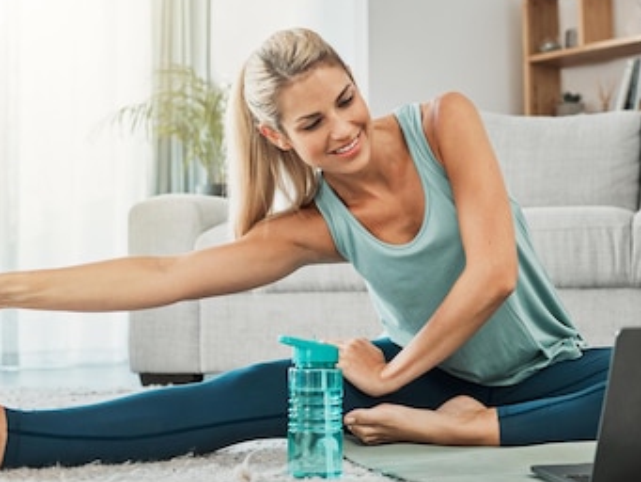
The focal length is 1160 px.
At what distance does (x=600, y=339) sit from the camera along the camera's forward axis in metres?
3.01

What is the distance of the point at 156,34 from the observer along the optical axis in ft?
16.0

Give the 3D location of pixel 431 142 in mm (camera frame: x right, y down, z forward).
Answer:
(161, -143, 1674)

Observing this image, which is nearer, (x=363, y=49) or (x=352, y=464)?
(x=352, y=464)

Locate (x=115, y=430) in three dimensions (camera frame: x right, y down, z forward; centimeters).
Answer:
(-27, 25, 150)

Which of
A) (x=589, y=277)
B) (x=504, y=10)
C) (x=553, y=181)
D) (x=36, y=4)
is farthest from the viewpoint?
(x=504, y=10)

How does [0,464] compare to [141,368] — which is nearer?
[0,464]

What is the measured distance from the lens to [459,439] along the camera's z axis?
1.57 metres

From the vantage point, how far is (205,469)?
1490mm

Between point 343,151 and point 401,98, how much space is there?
3.50m

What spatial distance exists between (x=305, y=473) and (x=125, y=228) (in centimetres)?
343

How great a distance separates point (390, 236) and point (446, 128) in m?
0.17

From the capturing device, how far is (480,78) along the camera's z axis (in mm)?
5367

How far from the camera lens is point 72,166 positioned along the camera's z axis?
15.3 feet

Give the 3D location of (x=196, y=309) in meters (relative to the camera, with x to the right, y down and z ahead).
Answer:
(-0.35, 0.19, 3.29)

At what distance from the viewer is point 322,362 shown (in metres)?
1.36

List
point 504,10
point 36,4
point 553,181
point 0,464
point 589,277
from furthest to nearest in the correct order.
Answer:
point 504,10
point 36,4
point 553,181
point 589,277
point 0,464

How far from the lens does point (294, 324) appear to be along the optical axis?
3203 mm

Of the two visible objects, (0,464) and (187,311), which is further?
(187,311)

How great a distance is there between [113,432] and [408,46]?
3754 mm

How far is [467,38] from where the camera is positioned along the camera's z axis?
5.30 meters

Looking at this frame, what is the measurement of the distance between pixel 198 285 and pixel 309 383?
255 mm

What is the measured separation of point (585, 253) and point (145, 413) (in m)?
1.79
